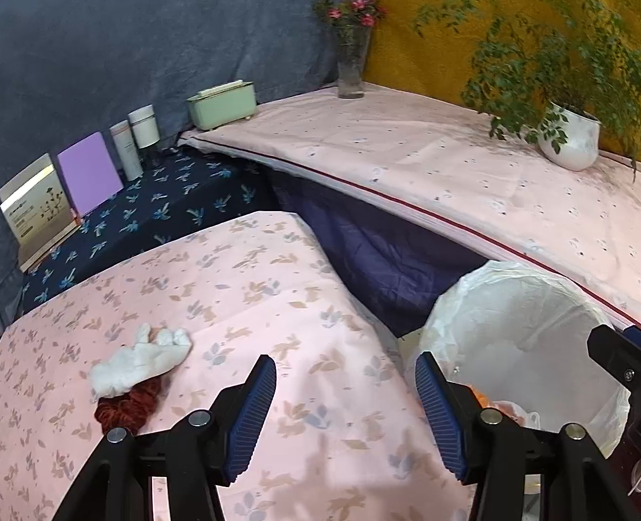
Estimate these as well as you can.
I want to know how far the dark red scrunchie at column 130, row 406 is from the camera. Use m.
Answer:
0.215 m
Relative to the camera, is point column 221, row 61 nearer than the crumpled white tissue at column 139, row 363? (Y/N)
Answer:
N
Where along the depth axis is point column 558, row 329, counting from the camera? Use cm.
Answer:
29.2 cm
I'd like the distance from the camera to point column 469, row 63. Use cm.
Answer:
73.5 cm
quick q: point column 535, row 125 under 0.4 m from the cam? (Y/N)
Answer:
N
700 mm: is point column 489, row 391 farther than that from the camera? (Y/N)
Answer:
N
